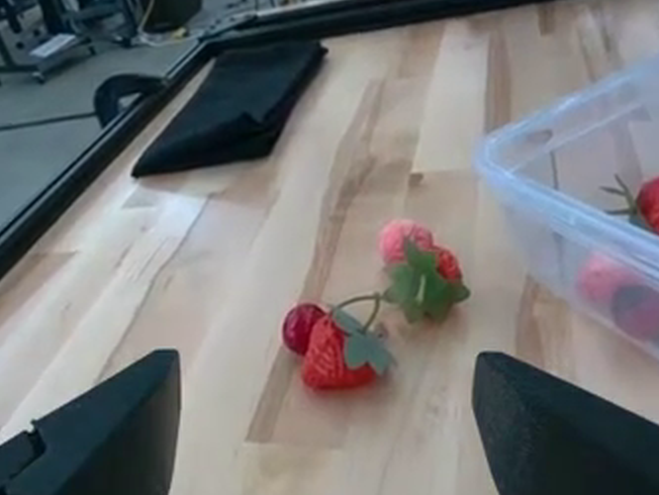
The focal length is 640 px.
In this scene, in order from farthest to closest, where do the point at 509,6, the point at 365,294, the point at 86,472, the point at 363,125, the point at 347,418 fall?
the point at 509,6 → the point at 363,125 → the point at 365,294 → the point at 347,418 → the point at 86,472

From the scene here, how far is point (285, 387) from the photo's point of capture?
298mm

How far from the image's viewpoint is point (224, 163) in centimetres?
52.0

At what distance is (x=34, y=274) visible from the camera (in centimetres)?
43.2

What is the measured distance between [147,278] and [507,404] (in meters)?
0.34

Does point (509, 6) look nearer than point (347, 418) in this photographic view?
No

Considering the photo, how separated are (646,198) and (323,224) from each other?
0.589ft

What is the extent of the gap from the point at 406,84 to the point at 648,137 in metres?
0.25

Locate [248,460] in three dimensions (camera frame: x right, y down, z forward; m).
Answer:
(-0.035, 0.090, 0.267)

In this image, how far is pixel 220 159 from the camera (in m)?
0.52

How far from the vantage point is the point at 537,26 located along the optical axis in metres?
0.62

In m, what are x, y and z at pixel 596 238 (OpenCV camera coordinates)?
(0.101, -0.003, 0.253)

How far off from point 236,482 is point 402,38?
522mm

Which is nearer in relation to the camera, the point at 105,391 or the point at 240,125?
the point at 105,391

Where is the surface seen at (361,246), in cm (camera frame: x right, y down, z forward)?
(1.7, 0.0, 38.0)

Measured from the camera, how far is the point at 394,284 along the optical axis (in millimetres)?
310

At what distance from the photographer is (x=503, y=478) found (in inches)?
3.81

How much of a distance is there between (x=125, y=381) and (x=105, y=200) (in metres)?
0.45

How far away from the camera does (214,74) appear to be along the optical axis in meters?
0.67

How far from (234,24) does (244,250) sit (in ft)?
1.59

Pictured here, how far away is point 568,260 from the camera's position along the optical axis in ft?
0.93

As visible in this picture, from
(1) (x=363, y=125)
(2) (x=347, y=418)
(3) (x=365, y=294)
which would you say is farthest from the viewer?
(1) (x=363, y=125)

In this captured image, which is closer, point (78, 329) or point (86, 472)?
point (86, 472)
